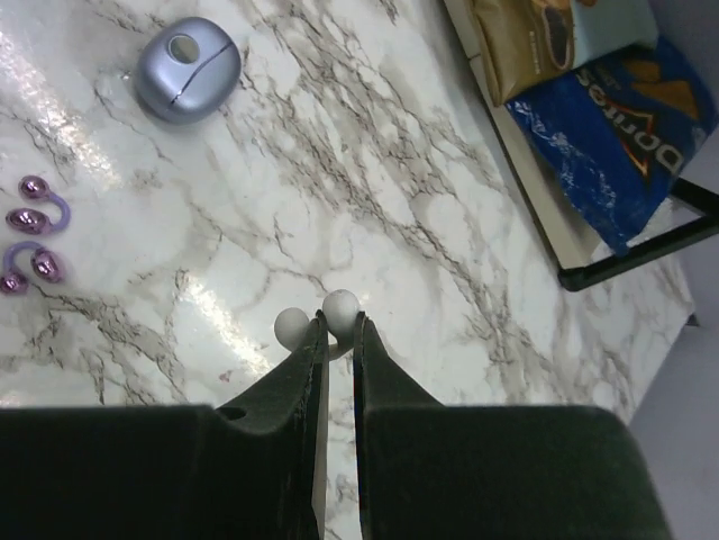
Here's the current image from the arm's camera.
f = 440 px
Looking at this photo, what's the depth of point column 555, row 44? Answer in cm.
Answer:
Around 36.6 cm.
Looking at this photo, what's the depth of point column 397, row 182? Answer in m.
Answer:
It's about 0.360 m away.
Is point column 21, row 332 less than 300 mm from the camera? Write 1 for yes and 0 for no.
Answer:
1
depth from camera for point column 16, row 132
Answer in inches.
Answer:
Roughly 8.8 in from the viewpoint.
